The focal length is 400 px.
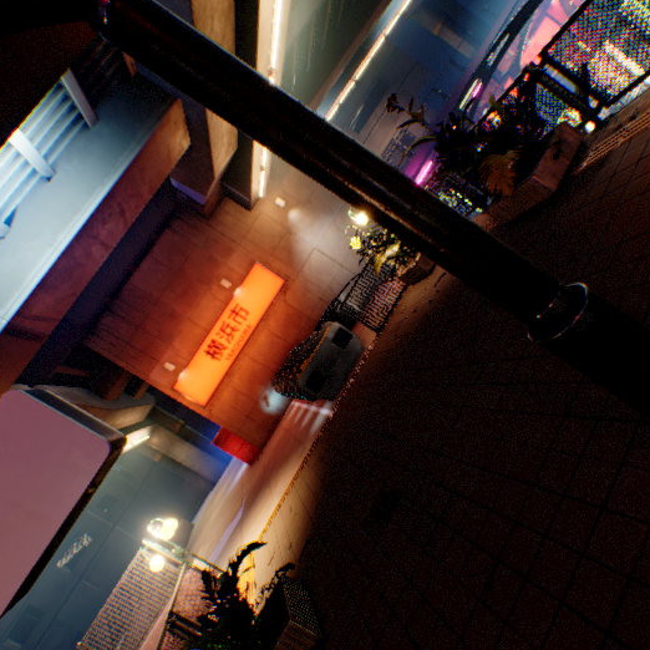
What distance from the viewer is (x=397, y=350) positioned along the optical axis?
7829 millimetres

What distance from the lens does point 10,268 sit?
938 centimetres

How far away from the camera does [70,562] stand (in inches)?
1416

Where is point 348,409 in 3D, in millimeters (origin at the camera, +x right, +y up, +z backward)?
(481, -1855, -8550)

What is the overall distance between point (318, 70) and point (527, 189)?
23.4 m

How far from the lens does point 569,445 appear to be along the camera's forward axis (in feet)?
9.27

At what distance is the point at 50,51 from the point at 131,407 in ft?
60.8

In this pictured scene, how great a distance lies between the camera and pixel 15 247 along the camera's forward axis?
9.48 metres

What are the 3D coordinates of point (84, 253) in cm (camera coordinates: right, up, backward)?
(-647, 187, -1056)

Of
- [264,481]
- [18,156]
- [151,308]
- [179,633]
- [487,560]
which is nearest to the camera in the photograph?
[487,560]

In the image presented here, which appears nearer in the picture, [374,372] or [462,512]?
[462,512]

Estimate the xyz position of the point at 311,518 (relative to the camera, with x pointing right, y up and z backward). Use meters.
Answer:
(-0.23, -3.30, -6.52)

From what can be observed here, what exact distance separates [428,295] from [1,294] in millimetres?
9824

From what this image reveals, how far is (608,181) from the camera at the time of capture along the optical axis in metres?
4.58

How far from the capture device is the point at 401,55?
51.9m

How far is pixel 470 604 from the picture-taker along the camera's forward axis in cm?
271

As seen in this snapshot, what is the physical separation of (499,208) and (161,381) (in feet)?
49.1

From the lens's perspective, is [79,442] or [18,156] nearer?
[79,442]

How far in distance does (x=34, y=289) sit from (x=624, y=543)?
11.5 metres

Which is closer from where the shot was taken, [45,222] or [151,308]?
[45,222]

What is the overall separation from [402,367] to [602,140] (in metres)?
4.08

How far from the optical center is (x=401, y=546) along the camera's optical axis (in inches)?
151

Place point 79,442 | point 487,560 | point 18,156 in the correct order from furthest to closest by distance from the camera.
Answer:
point 18,156, point 487,560, point 79,442
